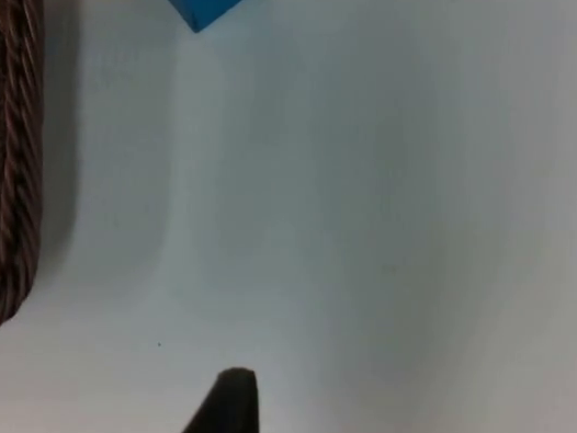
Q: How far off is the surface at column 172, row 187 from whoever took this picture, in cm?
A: I'd say 35.3 centimetres.
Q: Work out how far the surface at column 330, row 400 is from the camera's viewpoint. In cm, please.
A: 33.6 centimetres from the camera.
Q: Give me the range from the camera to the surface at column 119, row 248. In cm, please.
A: It's about 34.8 centimetres away.
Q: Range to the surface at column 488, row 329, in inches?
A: 13.4 inches, roughly.
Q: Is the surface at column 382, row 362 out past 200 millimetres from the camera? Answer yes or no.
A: yes
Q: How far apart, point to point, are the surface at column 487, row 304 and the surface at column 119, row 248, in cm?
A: My estimate is 19.2 centimetres.
